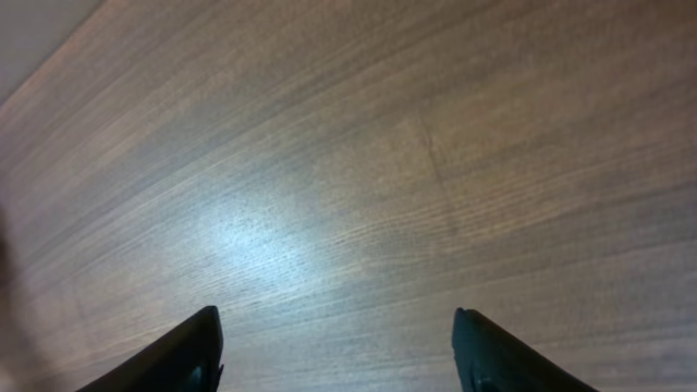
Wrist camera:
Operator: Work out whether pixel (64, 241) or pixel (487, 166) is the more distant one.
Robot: Pixel (64, 241) is the more distant one.
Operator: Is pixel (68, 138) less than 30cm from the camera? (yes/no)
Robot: No
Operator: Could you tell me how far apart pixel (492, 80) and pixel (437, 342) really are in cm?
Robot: Somewhere around 18cm.
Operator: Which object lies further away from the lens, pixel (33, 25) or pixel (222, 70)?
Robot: pixel (33, 25)
